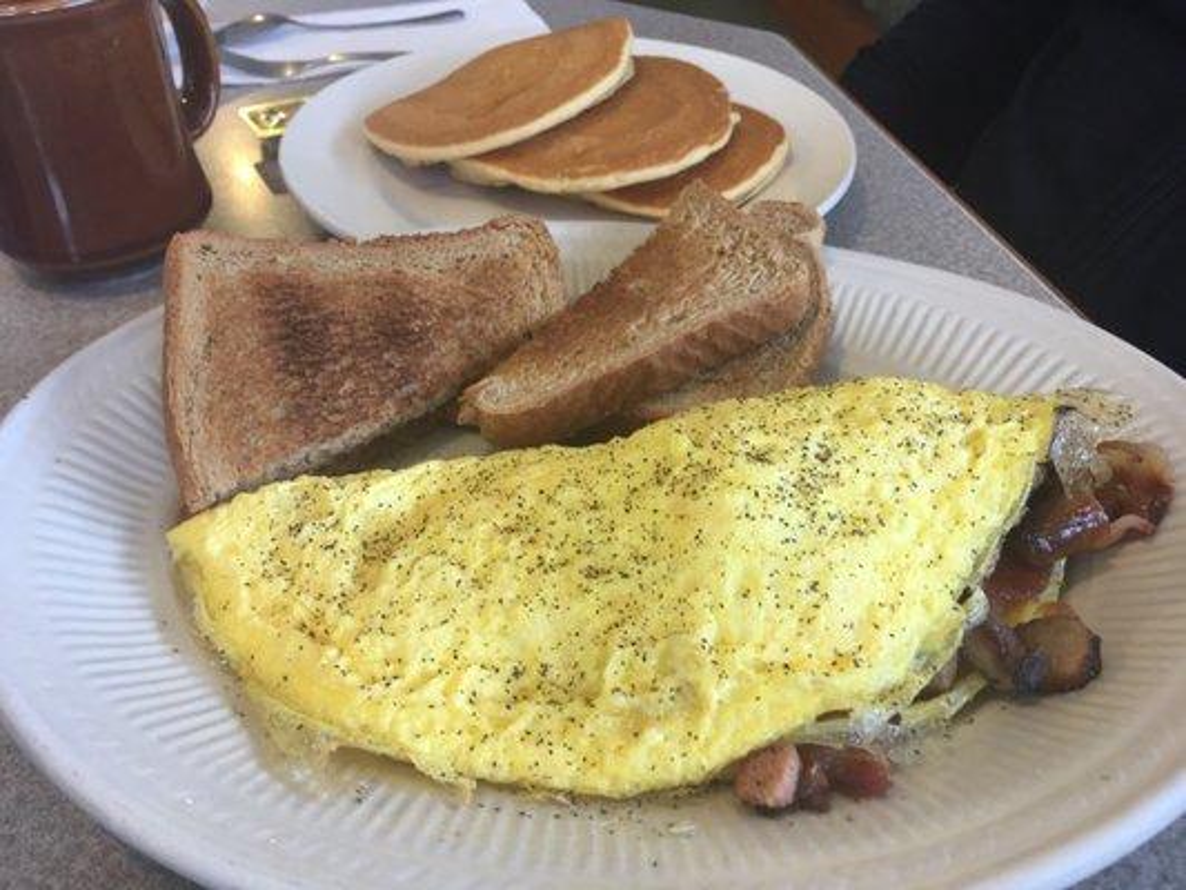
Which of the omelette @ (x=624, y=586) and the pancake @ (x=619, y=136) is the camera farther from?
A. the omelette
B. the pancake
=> B
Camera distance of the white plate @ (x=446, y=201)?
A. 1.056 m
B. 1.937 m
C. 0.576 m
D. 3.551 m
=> C
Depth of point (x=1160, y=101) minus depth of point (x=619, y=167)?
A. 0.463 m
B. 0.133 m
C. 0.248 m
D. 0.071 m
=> B
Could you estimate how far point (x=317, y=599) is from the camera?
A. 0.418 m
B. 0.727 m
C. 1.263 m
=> A
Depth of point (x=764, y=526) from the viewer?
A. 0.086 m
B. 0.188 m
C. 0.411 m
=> C
